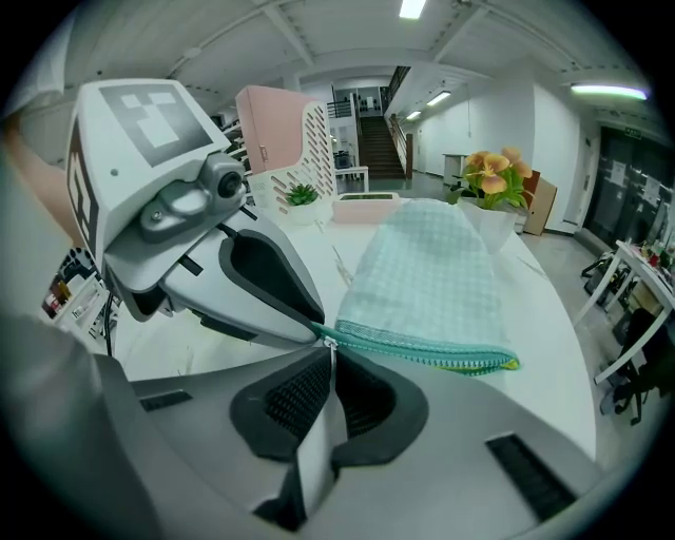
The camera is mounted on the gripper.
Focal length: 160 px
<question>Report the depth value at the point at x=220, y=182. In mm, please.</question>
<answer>The camera is 74 mm from the point at x=220, y=182.</answer>
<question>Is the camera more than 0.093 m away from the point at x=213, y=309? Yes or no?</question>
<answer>No</answer>
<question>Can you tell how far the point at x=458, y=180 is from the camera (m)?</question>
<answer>It's 2.598 m away.</answer>
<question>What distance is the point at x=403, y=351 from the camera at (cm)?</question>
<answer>8.8 cm, roughly.</answer>
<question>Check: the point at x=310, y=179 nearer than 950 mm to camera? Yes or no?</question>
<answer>Yes</answer>
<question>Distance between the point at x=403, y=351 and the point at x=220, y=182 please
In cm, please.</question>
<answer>Around 14.9 cm.</answer>
